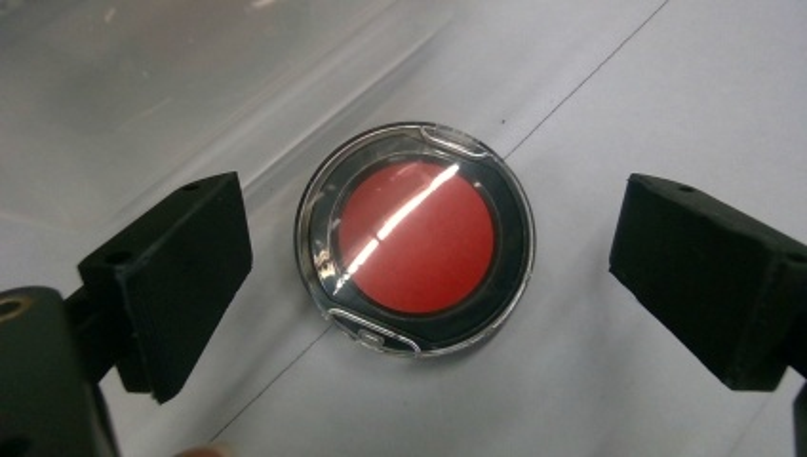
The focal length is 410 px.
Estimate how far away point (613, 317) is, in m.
0.112
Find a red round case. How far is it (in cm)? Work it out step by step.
Pixel: (413, 237)
Edges: (295, 238), (531, 238)
Size in pixels = 531 − 295 = 236 px
Real size ≈ 6.2 cm
Distance from the camera = focal length × real size ÷ size in pixels = 410 × 6.2 ÷ 236 = 10.8 cm
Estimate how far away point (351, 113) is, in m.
0.125
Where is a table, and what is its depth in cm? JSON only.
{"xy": [667, 105], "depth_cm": 13.0}
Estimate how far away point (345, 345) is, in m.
0.108
